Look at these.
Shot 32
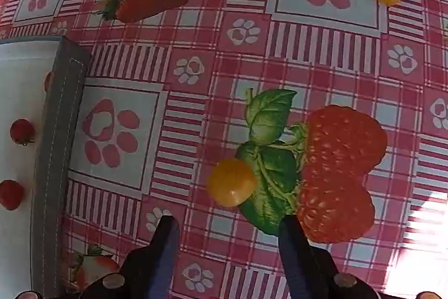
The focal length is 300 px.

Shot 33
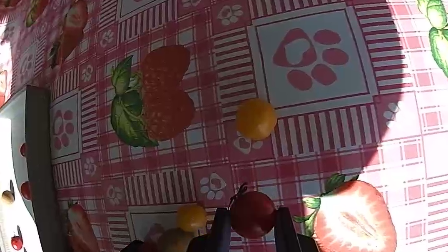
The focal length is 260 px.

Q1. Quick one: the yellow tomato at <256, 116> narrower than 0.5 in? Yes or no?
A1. No.

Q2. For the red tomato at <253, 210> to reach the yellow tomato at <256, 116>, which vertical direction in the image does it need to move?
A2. Up.

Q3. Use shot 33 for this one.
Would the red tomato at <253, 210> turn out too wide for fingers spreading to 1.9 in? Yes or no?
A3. No.

